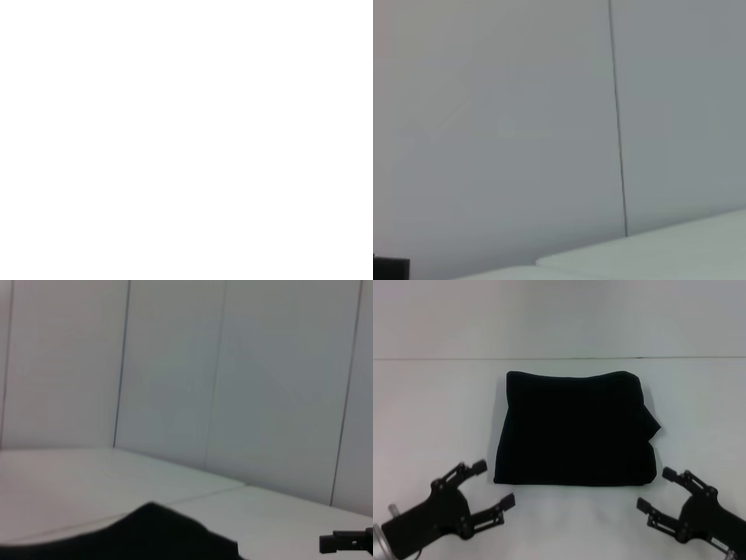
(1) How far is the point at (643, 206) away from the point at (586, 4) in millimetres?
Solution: around 299 millimeters
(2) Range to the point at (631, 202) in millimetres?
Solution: around 1080 millimeters
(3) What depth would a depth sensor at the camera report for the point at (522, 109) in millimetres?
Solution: around 983 millimeters
